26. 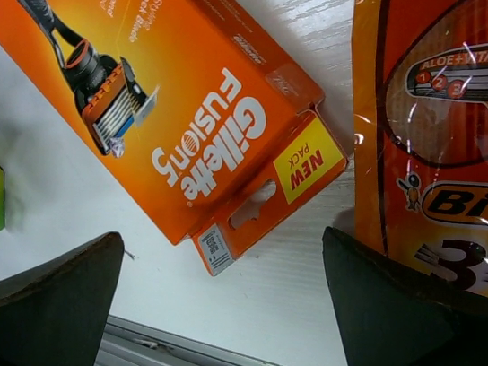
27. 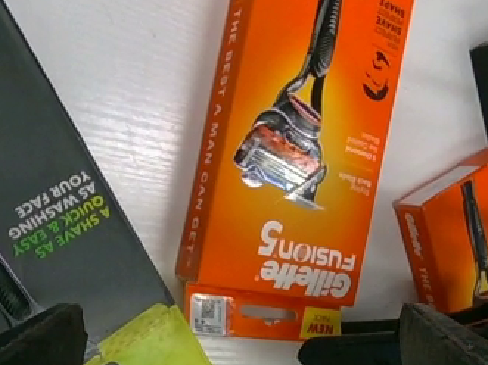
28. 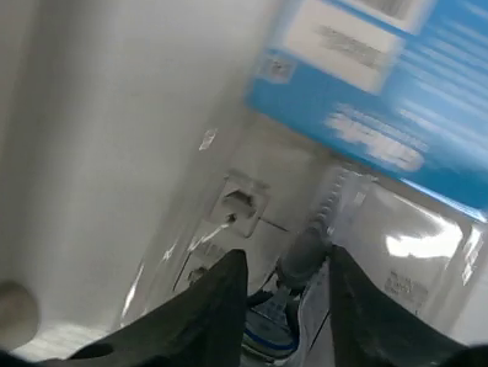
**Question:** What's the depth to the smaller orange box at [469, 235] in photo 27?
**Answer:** 354 millimetres.

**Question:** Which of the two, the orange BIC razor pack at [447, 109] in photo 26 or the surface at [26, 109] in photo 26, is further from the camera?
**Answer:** The surface at [26, 109] in photo 26.

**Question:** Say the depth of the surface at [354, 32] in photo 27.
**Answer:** 299 millimetres.

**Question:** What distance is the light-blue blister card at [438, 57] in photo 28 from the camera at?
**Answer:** 130 millimetres.

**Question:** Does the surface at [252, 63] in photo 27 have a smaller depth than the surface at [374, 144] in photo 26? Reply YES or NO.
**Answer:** NO.

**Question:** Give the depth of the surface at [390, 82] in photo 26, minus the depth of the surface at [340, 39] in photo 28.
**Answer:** -24 millimetres.

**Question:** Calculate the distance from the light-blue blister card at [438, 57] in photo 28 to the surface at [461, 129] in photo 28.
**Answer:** 21 millimetres.

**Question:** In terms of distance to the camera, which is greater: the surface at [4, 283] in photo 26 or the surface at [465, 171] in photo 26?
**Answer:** The surface at [465, 171] in photo 26.

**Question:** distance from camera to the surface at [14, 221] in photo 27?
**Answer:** 186 millimetres.

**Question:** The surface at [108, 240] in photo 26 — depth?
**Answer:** 129 millimetres.

